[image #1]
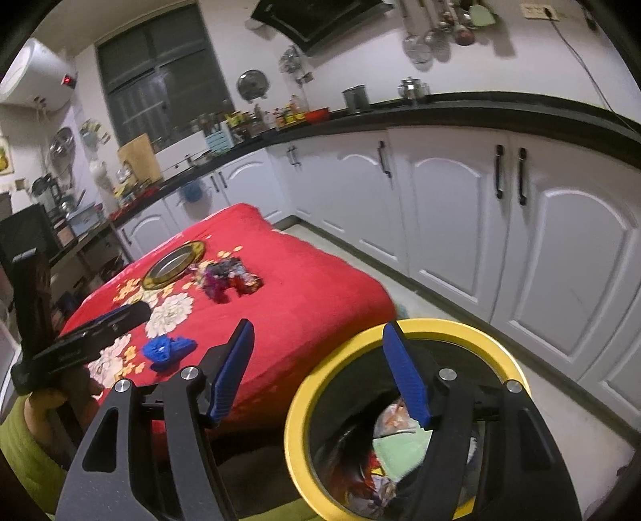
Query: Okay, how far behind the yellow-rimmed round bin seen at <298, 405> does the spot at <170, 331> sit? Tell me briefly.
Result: Close to 8.6 cm.
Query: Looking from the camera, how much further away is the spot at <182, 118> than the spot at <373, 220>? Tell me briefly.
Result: About 70.9 cm.
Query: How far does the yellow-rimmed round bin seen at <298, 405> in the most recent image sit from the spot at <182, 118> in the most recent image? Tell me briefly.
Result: 240.0 cm
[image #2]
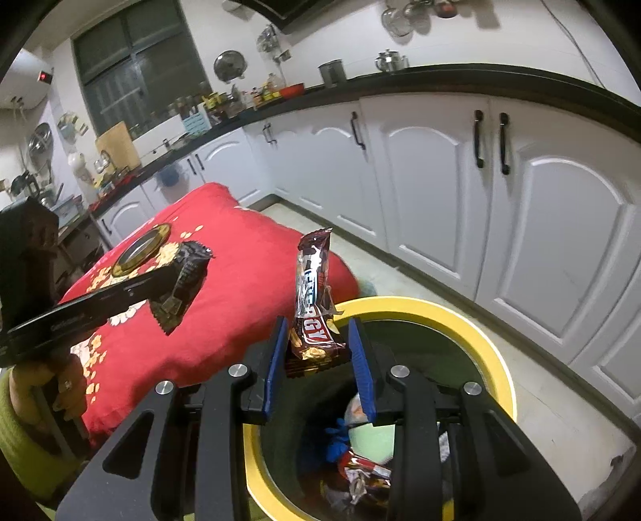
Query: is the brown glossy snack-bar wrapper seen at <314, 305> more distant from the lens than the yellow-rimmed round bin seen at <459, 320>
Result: nope
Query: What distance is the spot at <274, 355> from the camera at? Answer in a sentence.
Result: The spot at <274, 355> sits about 8.9 cm away.
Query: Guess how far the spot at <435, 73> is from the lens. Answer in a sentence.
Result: I'd say 33.4 cm.
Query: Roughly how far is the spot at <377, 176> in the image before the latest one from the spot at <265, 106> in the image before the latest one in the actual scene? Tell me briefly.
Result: Looks like 173.3 cm.
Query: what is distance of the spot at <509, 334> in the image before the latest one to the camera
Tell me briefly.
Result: Close to 56.2 cm.
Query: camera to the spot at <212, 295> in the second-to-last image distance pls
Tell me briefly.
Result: Maybe 36.4 cm.
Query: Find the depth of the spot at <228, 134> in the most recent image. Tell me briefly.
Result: Roughly 144.8 cm.
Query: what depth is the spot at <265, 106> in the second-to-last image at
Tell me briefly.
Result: Roughly 190.2 cm.
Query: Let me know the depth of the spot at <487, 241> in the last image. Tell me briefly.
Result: 49.6 cm, roughly.
